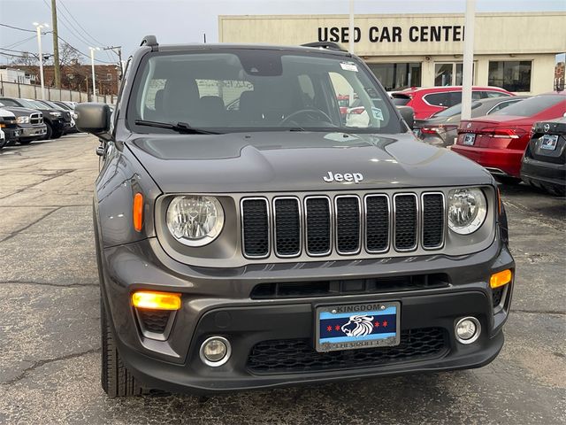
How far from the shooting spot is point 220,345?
219 centimetres

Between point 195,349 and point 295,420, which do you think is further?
point 295,420

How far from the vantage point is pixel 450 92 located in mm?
13383

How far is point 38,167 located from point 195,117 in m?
11.1

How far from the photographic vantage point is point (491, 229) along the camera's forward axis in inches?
98.6

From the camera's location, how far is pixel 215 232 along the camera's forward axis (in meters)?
2.21

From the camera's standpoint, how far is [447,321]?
2.33 meters

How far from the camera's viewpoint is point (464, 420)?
263cm

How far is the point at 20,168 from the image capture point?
13.1m

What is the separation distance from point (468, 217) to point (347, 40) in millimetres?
26808

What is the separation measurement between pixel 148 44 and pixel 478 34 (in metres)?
27.1

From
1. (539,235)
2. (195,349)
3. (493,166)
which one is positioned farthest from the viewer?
(493,166)

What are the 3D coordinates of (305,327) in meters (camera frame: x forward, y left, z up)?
(2.16, -0.09, -0.44)

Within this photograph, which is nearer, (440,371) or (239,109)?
(440,371)

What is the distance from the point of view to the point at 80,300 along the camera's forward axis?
4.21 m

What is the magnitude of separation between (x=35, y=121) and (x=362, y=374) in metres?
20.0

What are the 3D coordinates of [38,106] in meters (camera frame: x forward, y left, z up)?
(23.48, 10.12, 4.38)

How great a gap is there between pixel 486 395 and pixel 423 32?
87.7 feet

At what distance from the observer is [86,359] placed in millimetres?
3246

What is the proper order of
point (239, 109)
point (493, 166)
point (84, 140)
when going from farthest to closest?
point (84, 140)
point (493, 166)
point (239, 109)

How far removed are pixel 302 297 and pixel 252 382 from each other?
39 centimetres

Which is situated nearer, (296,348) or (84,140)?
(296,348)

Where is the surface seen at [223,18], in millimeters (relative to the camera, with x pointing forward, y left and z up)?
(27016, 2843, 9246)
